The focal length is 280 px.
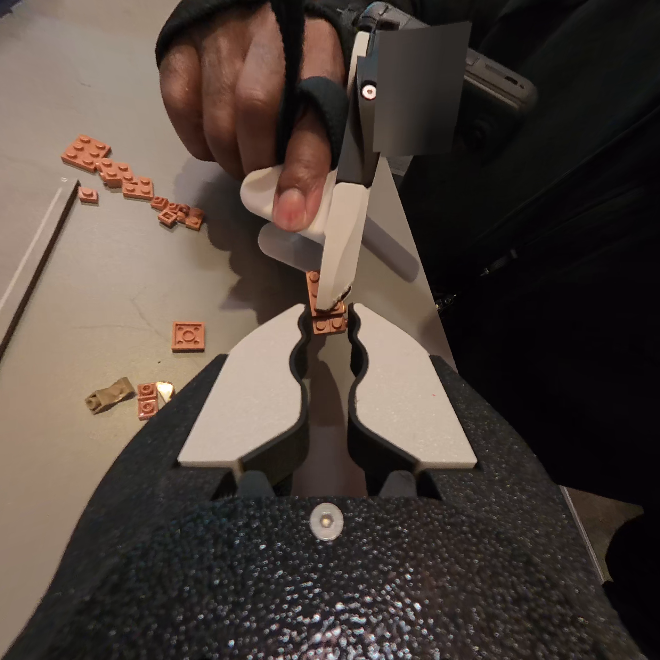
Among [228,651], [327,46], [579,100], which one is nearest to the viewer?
[228,651]

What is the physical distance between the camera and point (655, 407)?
166mm

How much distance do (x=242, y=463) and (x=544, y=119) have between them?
30.1 cm

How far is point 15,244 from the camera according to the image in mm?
138

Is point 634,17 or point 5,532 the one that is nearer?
point 5,532

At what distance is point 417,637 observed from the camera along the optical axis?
0.123 ft

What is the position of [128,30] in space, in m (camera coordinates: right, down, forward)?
(-0.166, -0.247, 0.232)

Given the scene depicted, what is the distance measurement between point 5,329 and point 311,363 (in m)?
0.145

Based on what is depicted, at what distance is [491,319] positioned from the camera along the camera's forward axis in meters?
0.234

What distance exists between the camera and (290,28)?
0.081m

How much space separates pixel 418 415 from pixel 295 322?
0.058 metres

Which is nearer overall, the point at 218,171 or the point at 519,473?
the point at 519,473

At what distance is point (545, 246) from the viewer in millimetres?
202

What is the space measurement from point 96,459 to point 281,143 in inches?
6.38

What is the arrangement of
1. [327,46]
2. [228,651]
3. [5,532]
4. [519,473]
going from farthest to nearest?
[327,46], [5,532], [519,473], [228,651]

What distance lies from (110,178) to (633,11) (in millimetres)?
338

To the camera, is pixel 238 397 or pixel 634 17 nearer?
pixel 238 397

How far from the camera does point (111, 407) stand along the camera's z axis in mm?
131

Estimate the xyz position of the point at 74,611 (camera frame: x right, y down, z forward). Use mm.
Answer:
(-38, 42, 42)

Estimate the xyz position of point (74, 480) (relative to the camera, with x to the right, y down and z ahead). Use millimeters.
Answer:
(-106, 62, 116)

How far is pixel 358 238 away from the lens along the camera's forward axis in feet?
0.411

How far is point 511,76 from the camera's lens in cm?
15.3

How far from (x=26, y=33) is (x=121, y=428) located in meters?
0.274
